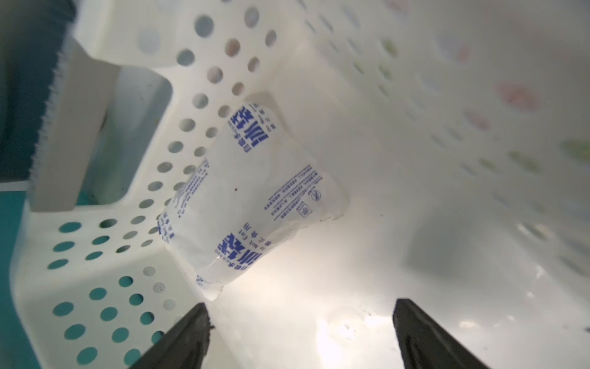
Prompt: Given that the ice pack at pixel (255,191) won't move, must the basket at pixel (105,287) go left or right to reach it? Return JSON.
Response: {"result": "right"}

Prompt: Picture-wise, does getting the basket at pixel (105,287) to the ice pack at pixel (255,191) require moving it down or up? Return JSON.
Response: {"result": "up"}

